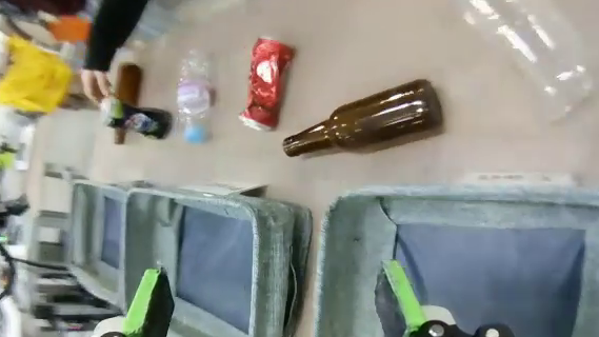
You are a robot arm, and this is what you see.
<question>Teleop here, how wide is the shiny red crushed can near (267, 83) so I can set the jaws? Tell me briefly.</question>
<answer>About 52mm, judging by the image.</answer>
<question>What's the distance from my viewpoint to the black Pepsi can near (141, 119)? Tell me briefly.</question>
<answer>I'd say 695mm.</answer>
<question>What's the span of the shiny red crushed can near (267, 83) along its longest direction? Tell me briefly.</question>
<answer>Best guess, 125mm.</answer>
